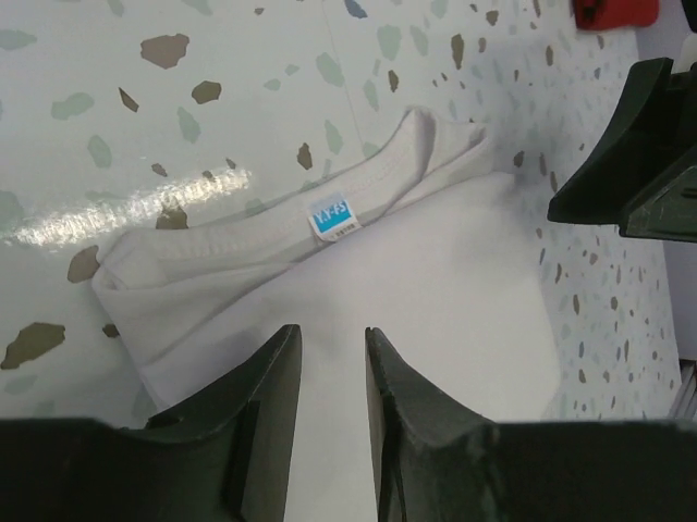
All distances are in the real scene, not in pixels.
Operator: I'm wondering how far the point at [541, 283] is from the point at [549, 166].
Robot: 10.3 centimetres.
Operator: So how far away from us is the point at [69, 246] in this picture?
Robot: 14.3 centimetres.
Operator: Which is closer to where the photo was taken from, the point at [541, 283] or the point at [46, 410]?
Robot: The point at [46, 410].
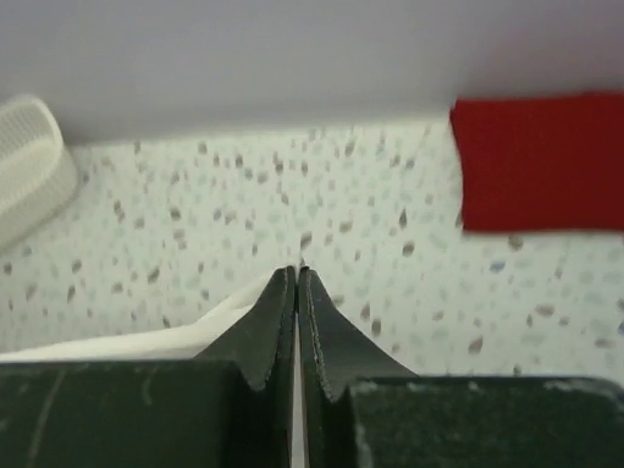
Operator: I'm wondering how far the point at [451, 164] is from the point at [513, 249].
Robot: 15.0 centimetres.
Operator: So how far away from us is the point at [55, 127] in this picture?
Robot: 76.8 centimetres.
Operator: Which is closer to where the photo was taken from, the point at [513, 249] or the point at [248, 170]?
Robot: The point at [513, 249].
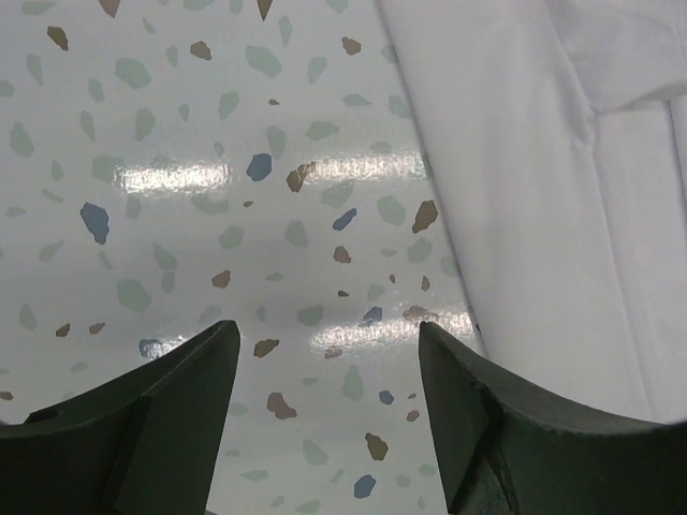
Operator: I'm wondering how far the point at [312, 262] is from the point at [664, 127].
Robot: 23.0 centimetres.
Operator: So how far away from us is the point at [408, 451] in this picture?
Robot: 25.1 centimetres.
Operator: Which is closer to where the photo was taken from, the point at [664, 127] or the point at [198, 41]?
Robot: The point at [198, 41].
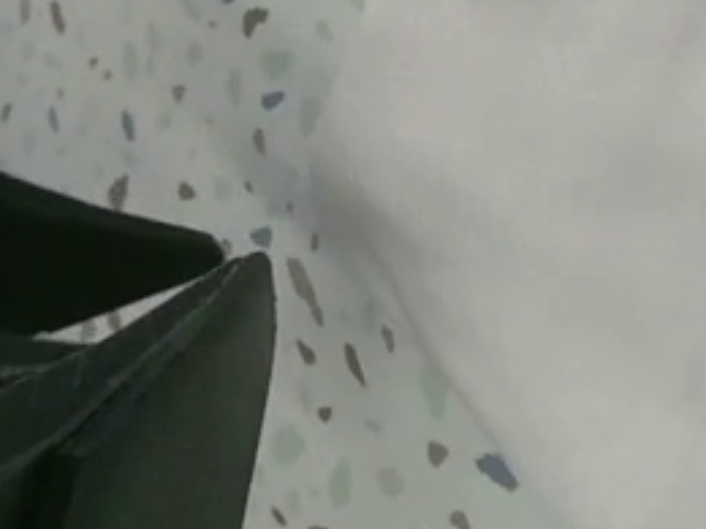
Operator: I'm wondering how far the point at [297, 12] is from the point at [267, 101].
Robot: 4.2 centimetres.
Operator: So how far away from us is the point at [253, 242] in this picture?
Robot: 45.6 centimetres.
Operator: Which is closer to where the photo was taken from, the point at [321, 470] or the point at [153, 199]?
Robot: The point at [321, 470].
